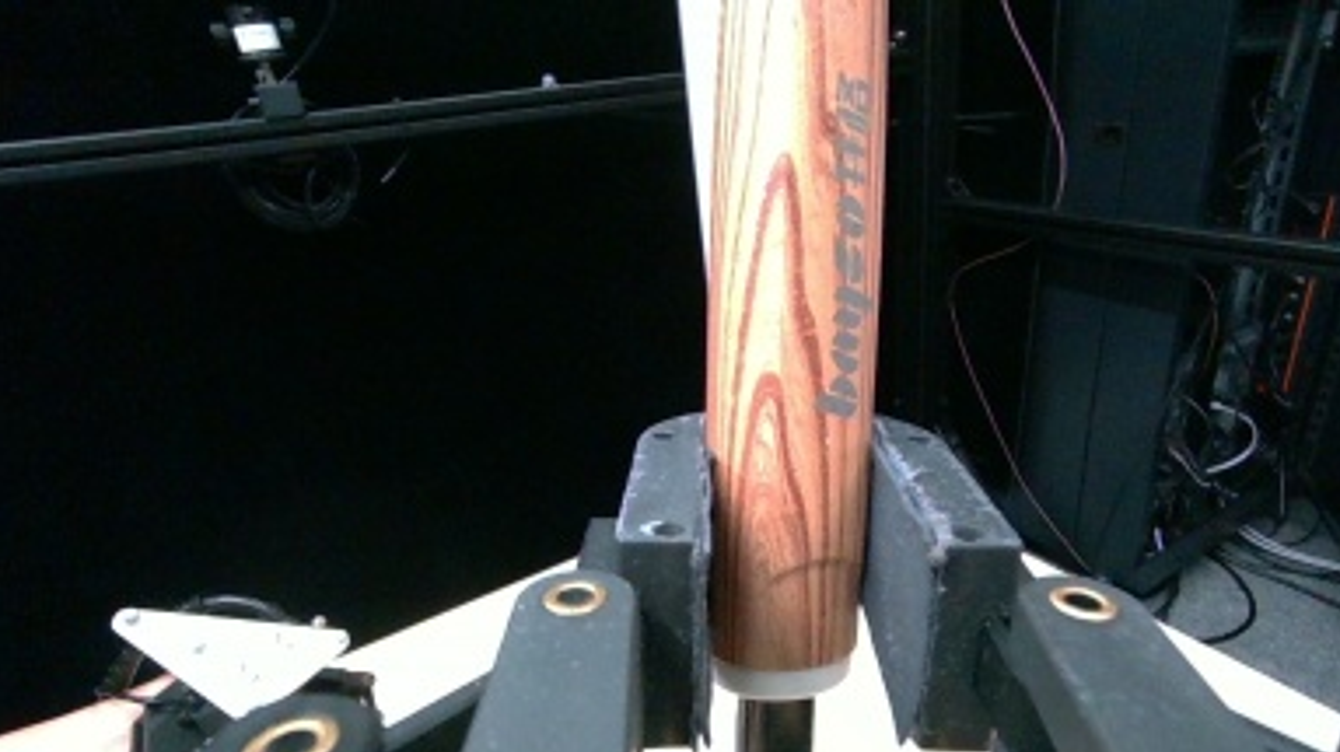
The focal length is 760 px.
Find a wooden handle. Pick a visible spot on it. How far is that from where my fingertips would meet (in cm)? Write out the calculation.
Where the fingertips would meet: at (768, 478), depth ≈ 11.2 cm
Wooden handle: at (795, 330), depth ≈ 8.9 cm
Ahead = object depth - fingertip depth = 8.9 - 11.2 = -2.3 cm
Right of the fingertips ≈ 0.1 cm
Down from the fingertips ≈ -1.9 cm
Total distance = √(ahead² + right² + down²) = √((-2.3)² + 0.1² + (-1.9)²) = 3.0 cm
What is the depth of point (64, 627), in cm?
96.7
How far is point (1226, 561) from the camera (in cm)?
162.6
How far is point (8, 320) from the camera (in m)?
0.836
